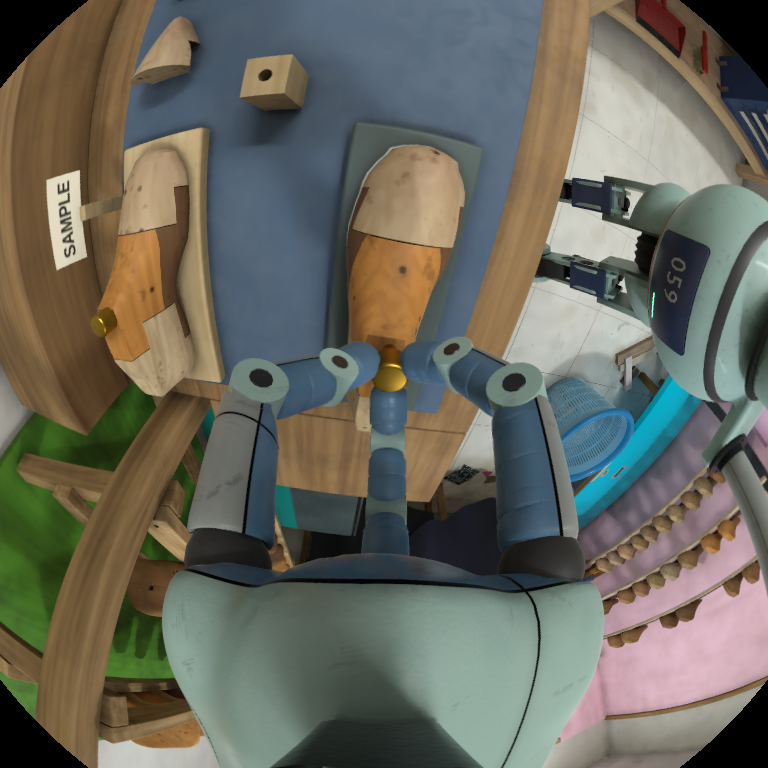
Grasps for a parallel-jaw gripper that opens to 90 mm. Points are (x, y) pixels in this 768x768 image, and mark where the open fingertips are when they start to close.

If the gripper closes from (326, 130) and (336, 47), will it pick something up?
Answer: No

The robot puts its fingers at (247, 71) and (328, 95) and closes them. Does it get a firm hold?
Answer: Yes

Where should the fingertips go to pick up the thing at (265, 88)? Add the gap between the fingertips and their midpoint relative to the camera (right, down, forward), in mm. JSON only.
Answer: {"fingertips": [[271, 134], [291, 48]], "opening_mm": 70, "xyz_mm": [-66, -189, 110]}

